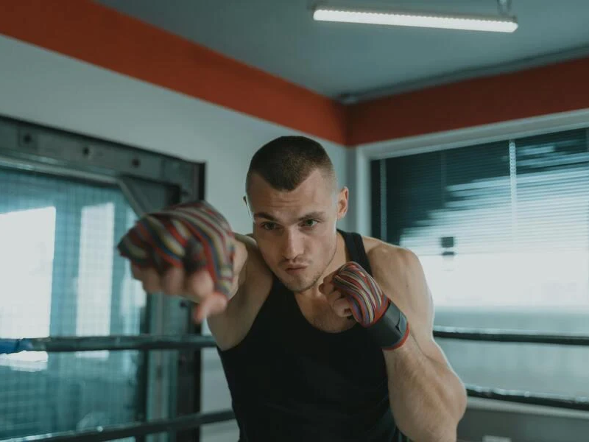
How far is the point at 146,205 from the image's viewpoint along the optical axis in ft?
11.1

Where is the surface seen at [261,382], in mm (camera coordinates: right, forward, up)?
(-81, 1574, -399)

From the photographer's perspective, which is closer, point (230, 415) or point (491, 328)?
point (230, 415)

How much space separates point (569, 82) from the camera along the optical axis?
400 centimetres

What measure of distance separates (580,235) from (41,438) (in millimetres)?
3248

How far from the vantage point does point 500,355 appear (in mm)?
4103

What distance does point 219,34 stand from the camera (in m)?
3.70

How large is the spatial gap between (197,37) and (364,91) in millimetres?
1504

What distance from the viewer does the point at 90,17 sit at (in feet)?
10.7

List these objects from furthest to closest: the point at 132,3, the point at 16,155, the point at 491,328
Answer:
1. the point at 491,328
2. the point at 132,3
3. the point at 16,155

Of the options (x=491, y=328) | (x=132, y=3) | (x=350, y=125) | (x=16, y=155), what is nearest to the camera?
(x=16, y=155)

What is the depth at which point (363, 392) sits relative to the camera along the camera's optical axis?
1571 millimetres

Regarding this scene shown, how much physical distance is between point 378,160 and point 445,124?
2.27ft

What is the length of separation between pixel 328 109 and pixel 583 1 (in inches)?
81.2

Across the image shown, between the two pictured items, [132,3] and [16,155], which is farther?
[132,3]

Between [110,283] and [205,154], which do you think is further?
[205,154]

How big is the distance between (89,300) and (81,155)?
0.69 metres

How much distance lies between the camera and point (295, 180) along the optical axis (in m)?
1.45

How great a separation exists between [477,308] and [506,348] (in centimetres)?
32

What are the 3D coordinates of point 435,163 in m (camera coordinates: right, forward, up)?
(1.04, 4.67, 0.42)

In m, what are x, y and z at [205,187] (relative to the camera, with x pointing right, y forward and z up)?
(-0.52, 3.75, 0.20)

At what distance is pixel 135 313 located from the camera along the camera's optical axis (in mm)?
3304

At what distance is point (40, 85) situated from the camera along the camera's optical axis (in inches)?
117
